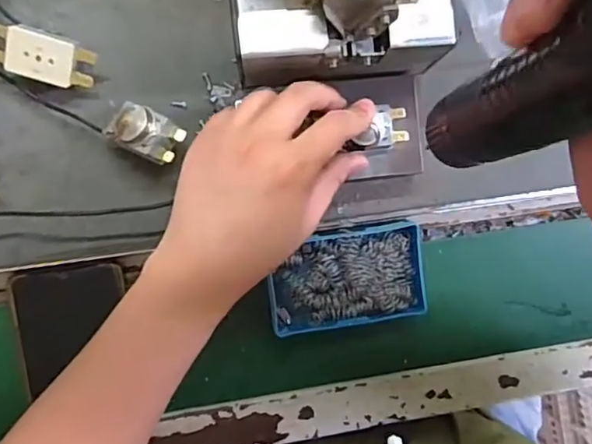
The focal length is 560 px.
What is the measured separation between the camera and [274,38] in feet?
1.046

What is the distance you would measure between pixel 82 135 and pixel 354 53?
191 millimetres

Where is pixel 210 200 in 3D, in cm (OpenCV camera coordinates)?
(-4.7, -1.2, 31.8)

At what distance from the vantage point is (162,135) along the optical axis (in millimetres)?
362

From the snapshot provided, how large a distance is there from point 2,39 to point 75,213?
0.113 metres

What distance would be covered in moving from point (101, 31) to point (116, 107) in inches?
1.98

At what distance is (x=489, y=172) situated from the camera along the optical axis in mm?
387

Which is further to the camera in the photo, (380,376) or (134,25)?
(380,376)

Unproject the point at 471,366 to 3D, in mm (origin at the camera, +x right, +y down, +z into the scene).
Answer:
(140, 116, 440)

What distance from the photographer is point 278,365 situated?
43.3 cm

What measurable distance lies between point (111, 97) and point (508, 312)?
342mm

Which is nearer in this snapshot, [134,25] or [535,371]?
[134,25]

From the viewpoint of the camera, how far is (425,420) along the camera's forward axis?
0.456 metres

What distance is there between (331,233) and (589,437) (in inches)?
28.28

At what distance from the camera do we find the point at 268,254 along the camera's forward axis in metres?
0.322

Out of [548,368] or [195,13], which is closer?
[195,13]

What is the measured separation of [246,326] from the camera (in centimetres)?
43.5

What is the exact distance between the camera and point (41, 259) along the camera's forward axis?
390 mm

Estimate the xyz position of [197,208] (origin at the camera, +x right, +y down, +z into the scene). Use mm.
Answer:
(-55, -7, 321)

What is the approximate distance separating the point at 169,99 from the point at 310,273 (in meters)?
0.155

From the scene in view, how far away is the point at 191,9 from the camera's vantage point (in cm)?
39.1
